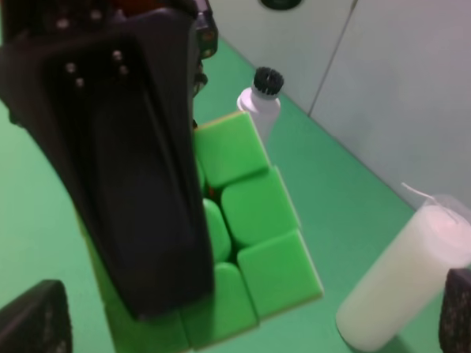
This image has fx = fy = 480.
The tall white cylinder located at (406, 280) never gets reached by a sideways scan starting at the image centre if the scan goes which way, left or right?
left
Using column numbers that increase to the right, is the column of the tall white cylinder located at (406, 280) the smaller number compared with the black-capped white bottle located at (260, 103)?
no
